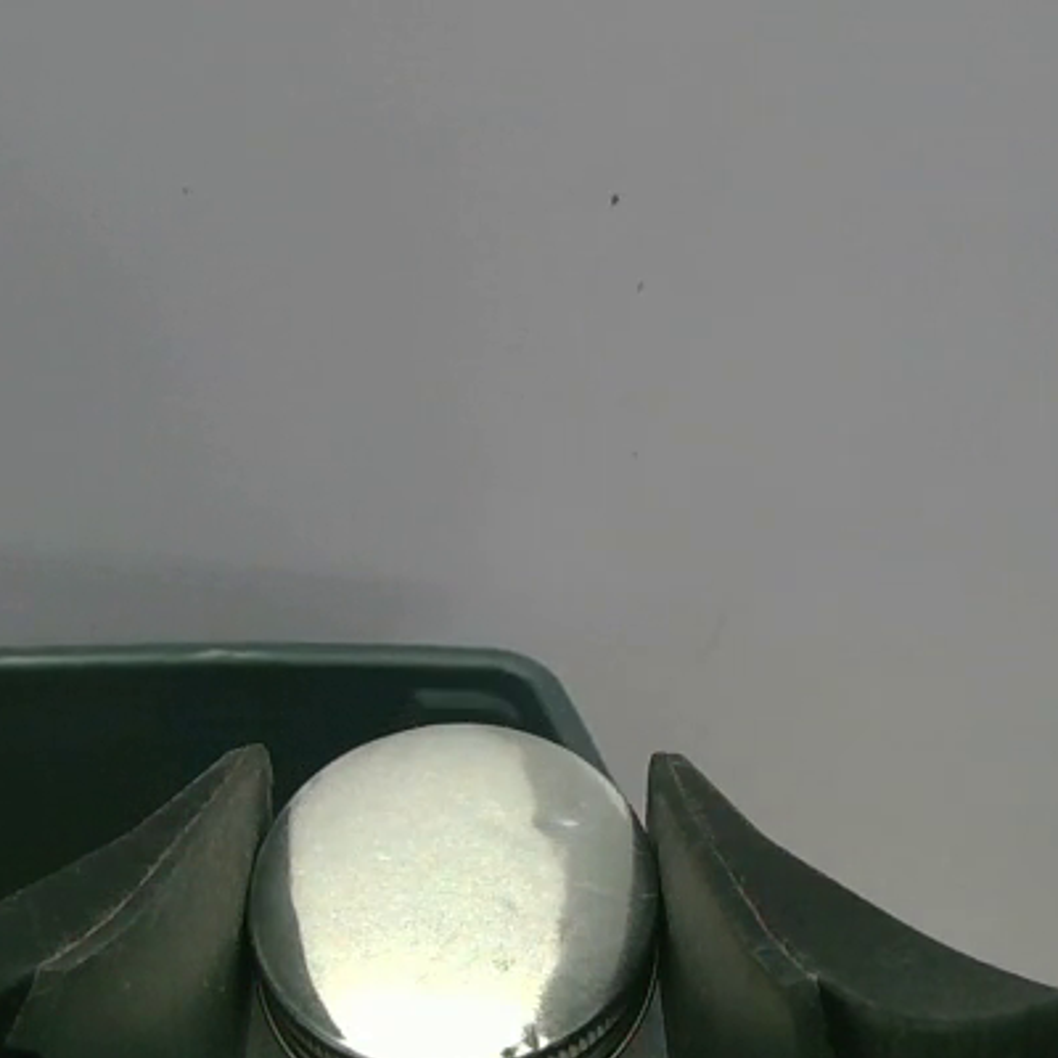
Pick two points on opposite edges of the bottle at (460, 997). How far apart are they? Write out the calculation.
Physical size ≈ 4.6 cm
Opposite edges: (257, 997), (654, 997)
Apparent size = 654 - 257 = 397 px
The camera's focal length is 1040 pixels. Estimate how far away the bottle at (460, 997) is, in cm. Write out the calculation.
Depth = focal length · physical size / apparent size = 1040 · 4.6 / 397 = 12.1 cm
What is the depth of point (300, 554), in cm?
39.0
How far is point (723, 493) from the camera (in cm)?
40.7
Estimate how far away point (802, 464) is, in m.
0.405
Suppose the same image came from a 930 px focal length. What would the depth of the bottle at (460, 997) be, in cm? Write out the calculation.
Depth = focal length · physical size / apparent size = 930 · 4.6 / 397 = 10.8 cm
